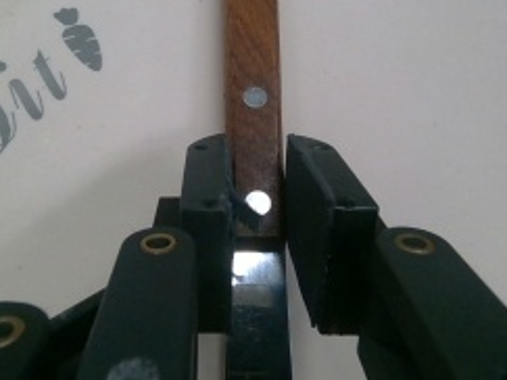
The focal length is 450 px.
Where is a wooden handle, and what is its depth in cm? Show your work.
Position in the image: (251, 69)
Edges: (226, 84), (279, 82)
Apparent span = √((279 - 226)² + (84 - 82)²) = 53 px
Actual span ≈ 1.2 cm
Depth = focal length · actual span / apparent span = 450 · 1.2 / 53 = 10.2 cm
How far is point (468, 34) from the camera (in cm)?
16.9
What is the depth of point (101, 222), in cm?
10.5
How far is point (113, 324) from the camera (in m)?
0.056
